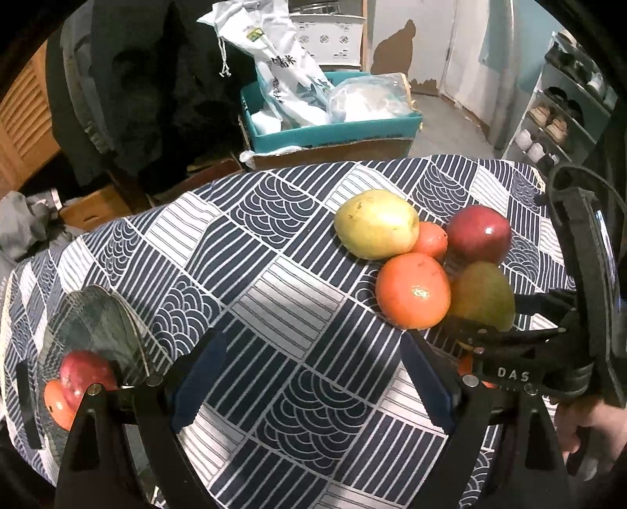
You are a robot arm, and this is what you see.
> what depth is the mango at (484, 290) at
0.158 m
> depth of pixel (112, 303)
0.157 m
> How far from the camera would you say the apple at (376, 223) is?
0.180 m
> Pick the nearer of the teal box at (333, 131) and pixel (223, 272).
pixel (223, 272)
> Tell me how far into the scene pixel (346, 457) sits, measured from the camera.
0.140 m
